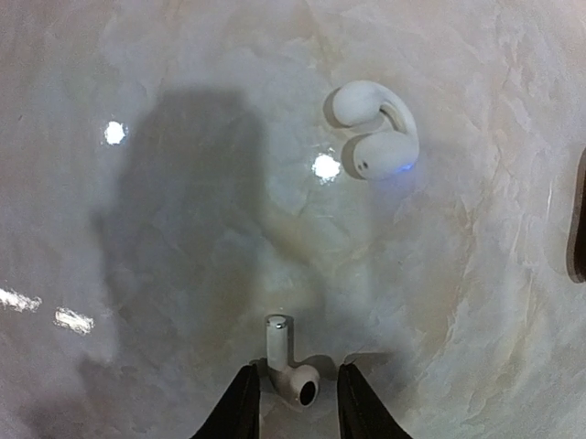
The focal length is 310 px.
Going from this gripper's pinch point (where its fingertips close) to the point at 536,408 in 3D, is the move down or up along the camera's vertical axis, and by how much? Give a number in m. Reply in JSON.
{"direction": "down", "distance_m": 0.056}

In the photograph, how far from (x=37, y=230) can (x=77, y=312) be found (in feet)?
0.102

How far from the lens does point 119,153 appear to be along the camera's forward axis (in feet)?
0.262

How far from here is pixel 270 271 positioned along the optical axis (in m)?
0.089

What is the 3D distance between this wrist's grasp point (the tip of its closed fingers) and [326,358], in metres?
0.012

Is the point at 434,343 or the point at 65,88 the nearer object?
the point at 65,88

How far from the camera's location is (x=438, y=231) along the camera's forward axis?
93 millimetres

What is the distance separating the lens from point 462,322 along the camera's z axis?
9.9cm

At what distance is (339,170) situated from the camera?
0.087 meters

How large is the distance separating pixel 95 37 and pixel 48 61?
1.9cm

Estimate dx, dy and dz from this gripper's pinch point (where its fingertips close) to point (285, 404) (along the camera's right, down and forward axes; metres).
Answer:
(-0.004, 0.014, 0.004)

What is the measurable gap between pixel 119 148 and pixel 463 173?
0.349ft

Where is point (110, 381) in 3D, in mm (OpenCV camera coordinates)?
(-68, 60, 90)

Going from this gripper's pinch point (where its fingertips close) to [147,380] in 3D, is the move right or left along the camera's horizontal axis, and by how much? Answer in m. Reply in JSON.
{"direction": "left", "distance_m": 0.053}

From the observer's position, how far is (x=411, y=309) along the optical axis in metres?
0.096

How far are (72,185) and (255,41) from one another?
0.070 metres

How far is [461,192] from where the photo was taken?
9.1 cm

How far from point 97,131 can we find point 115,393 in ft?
0.306

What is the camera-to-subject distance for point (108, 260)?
8.4 cm

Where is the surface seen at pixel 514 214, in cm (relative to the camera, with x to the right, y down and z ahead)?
(8.0, -0.1, 9.5)

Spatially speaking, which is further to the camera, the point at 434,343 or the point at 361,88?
the point at 434,343

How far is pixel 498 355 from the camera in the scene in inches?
4.13

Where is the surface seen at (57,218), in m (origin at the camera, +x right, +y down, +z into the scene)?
(-0.076, 0.000, 0.080)

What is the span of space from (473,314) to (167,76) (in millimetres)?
130
